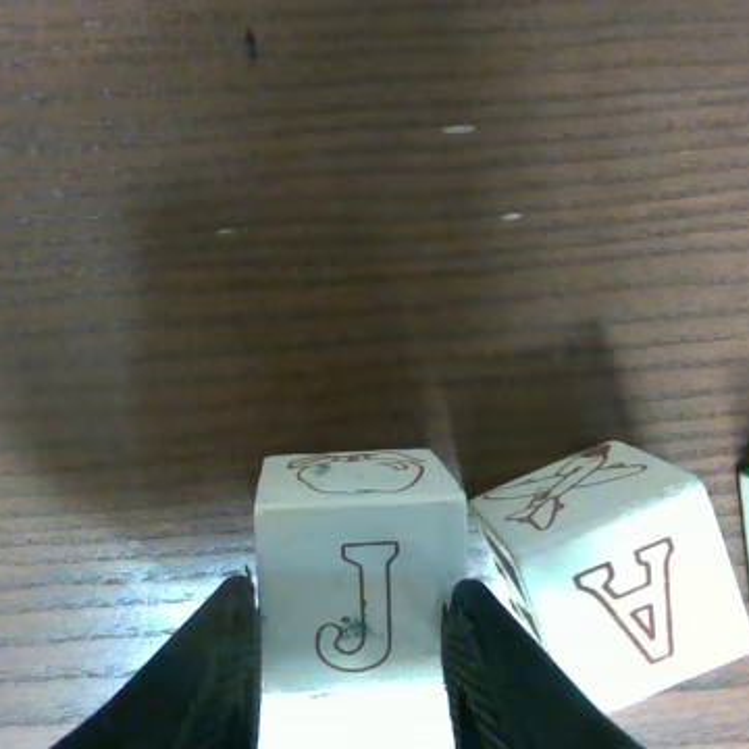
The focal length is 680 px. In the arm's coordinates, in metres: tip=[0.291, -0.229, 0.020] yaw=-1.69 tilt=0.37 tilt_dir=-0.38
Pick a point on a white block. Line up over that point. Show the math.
White block: at (358, 510)
Spot straight below the gripper: (346, 614)
Gap right in the image ≈ 0.001 m
Gap up in the image ≈ 0.016 m
Image right, in the arm's axes = (cos(yaw), sin(yaw)) = (cos(-1.69), sin(-1.69)) = (-0.119, -0.993)
Image up, in the arm's axes = (-sin(yaw), cos(yaw)) = (0.993, -0.119)
Move = gap right × image right + gap up × image up = 0.001 × (-0.119, -0.993) + 0.016 × (0.993, -0.119) = (0.016, -0.003) m
New position = tip + move = (0.291, -0.229) + (0.016, -0.003) = (0.307, -0.232) m
Length of the move = √(0.016² + (-0.003)²) = 0.016 m
Lined up before the move (within 0.02 m)? 0.016 < 0.02, so yes
